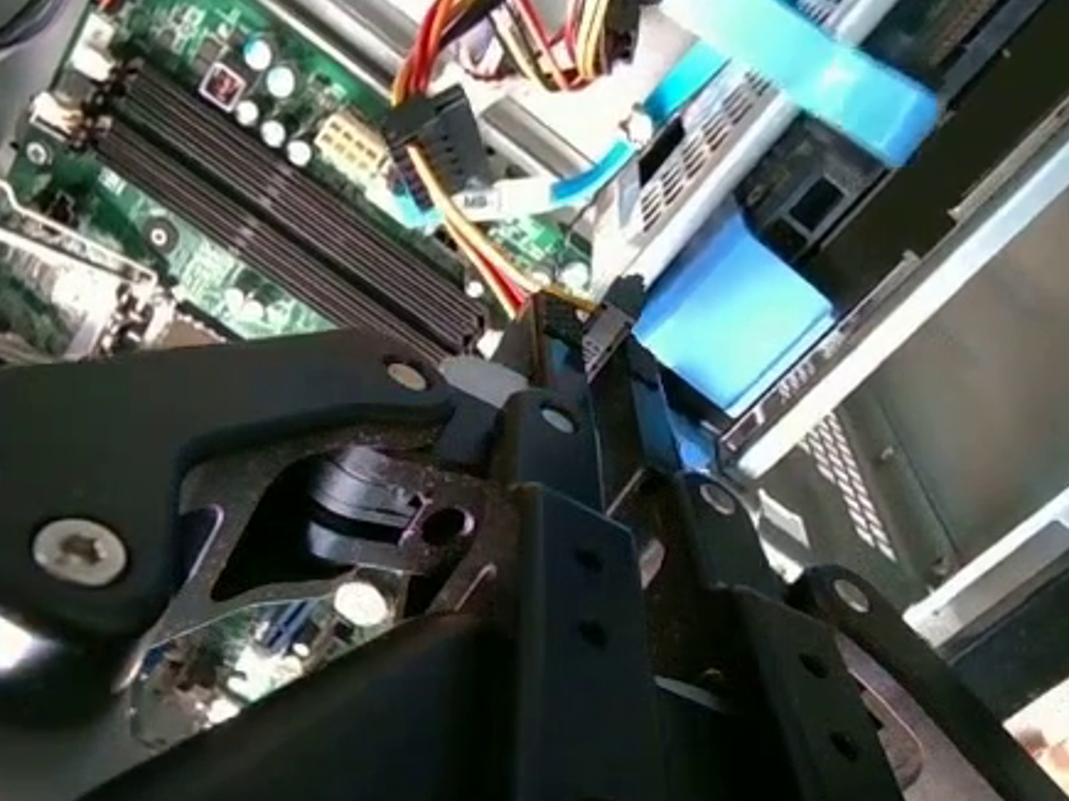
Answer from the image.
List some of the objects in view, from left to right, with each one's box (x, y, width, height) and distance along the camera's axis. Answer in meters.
1. blue plastic latch: [634, 206, 199, 207], 0.163 m
2. blue plastic latch: [671, 413, 47, 59], 0.169 m

